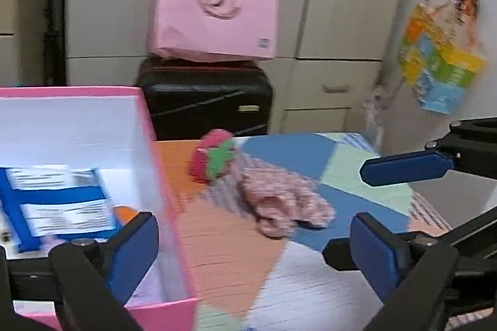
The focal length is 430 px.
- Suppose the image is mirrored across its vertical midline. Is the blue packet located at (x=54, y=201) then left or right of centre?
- Right.
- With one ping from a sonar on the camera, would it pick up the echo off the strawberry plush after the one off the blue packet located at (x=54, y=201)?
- Yes.
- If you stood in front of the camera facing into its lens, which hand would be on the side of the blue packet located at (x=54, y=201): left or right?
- Right.
